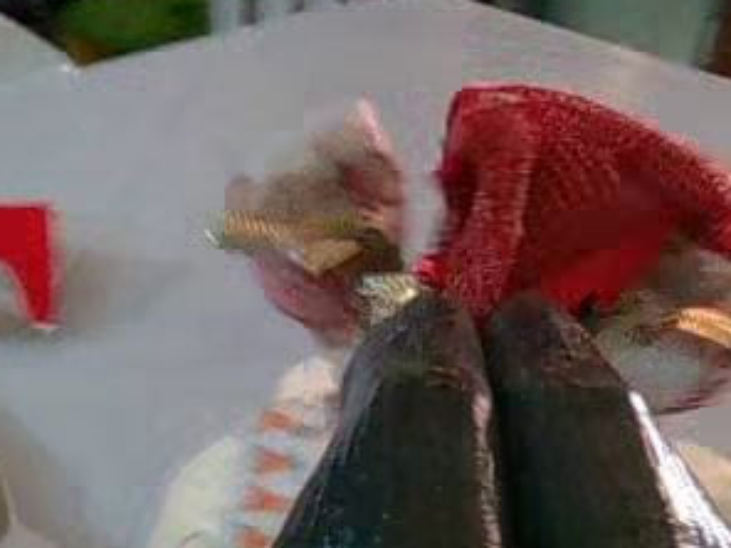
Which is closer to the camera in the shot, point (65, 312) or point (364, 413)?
point (364, 413)

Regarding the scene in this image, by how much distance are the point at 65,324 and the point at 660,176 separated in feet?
0.97

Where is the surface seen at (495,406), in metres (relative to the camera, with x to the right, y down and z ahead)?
(0.010, 0.010, 0.077)

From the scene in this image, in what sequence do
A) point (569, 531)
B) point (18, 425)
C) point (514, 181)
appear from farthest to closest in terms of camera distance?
point (18, 425) → point (514, 181) → point (569, 531)

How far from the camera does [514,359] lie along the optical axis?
8.1 cm

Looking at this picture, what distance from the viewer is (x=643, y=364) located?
117 millimetres

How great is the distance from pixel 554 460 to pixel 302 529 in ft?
0.06

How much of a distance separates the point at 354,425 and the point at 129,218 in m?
0.39

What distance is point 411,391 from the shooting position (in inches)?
2.79

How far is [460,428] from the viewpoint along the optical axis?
0.07 m

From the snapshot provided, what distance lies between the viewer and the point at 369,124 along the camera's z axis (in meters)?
0.14

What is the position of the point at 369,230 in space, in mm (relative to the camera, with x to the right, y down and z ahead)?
(0, -6, 132)

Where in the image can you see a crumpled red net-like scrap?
(584, 188)

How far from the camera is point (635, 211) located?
0.392ft

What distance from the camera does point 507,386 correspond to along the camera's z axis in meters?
0.08

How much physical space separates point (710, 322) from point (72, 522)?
0.715ft

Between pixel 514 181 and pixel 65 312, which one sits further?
pixel 65 312

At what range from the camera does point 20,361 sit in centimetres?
35.2
